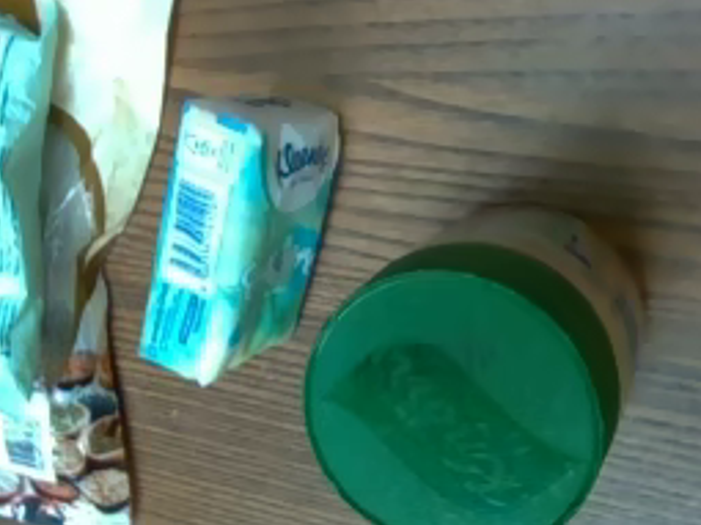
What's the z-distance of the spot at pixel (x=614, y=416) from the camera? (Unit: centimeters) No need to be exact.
approx. 18 centimeters
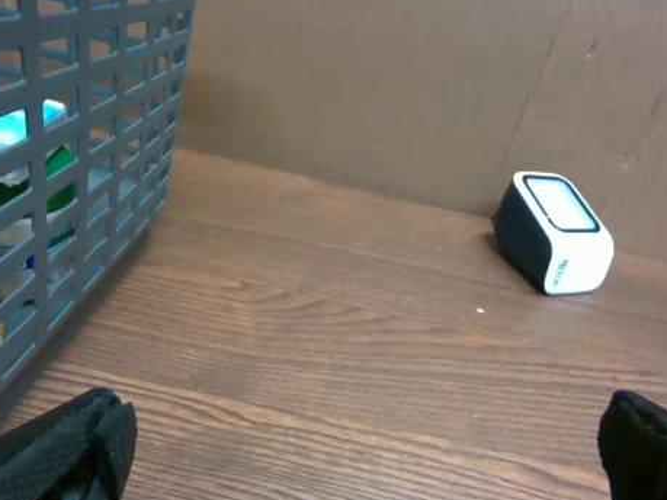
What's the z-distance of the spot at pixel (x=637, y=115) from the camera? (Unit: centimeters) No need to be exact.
approx. 55 centimeters
